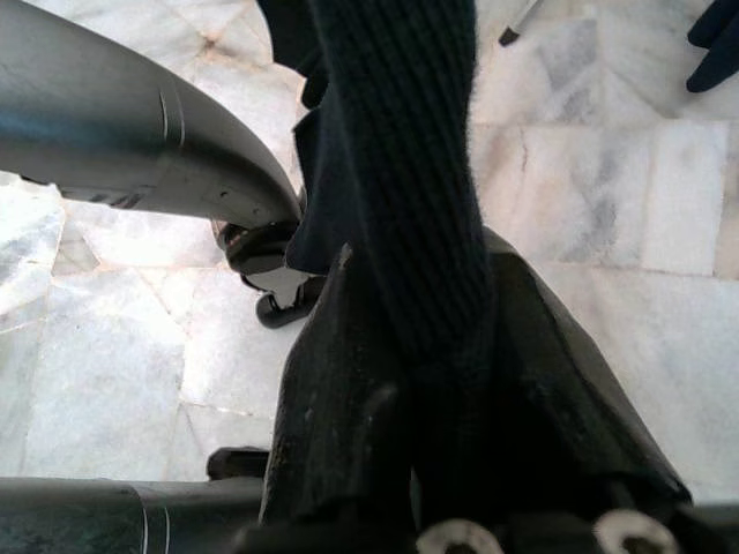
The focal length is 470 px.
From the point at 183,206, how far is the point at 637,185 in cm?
78.5

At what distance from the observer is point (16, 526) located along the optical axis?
9.17 inches

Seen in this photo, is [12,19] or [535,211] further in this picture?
[535,211]

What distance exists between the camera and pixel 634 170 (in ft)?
2.735

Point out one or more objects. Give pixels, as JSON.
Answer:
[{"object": "dark garment", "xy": [404, 173]}]

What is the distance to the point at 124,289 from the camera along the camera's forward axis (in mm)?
880

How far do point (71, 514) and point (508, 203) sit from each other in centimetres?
76.1

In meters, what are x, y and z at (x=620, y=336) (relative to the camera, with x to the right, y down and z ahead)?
(0.398, 0.105, 0.743)

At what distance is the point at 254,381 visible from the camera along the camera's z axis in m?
0.786

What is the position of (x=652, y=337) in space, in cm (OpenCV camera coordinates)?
(44.6, 10.6, 73.7)

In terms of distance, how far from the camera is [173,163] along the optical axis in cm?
30.0

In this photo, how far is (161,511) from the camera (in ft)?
0.961

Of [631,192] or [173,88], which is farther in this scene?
[631,192]

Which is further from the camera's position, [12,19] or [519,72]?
[519,72]

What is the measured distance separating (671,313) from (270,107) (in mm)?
828

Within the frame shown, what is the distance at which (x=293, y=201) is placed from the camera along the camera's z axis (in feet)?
1.496

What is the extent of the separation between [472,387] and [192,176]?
302 mm

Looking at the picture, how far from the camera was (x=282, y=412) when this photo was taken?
0.061 m
